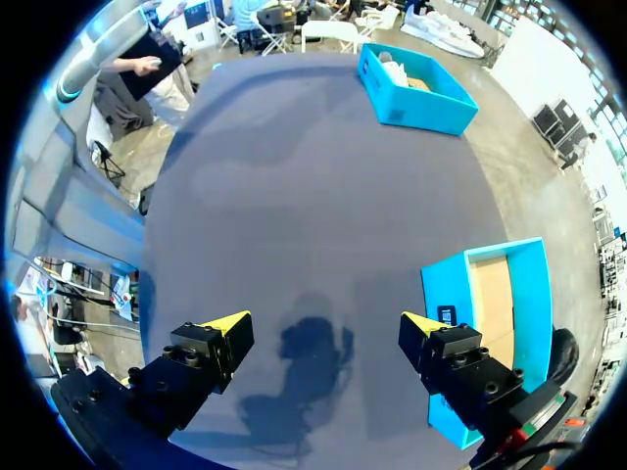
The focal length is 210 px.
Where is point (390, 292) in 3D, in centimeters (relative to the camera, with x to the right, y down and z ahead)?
(11.9, 9.8, 36.9)

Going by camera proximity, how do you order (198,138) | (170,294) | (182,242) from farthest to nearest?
(198,138), (182,242), (170,294)

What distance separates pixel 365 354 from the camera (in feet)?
1.089

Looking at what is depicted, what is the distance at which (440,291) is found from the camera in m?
0.315

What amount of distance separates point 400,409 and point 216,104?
98.7cm

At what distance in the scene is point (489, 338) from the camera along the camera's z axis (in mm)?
340

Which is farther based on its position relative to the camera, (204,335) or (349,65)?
(349,65)

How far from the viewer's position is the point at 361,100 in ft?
1.754

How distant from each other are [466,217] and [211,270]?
1.960 ft

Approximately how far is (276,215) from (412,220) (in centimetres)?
28.6

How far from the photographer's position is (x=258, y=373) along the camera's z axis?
30.8 cm

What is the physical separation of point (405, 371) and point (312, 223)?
350 mm

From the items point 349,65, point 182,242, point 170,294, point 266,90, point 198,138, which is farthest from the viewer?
point 349,65

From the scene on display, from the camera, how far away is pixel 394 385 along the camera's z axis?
31.4 cm

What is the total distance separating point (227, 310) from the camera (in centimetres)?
33.9

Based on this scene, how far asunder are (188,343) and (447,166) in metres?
0.618

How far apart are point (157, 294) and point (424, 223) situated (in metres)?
0.616

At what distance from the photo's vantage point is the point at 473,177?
47.7 cm

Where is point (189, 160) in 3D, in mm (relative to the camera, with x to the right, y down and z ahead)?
(-371, -217, 435)

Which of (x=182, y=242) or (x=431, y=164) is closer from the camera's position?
(x=182, y=242)

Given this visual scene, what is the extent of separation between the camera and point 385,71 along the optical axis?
1.292 feet

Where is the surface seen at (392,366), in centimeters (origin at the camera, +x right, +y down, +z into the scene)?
(12.4, 24.0, 32.6)

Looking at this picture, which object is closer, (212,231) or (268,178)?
(212,231)
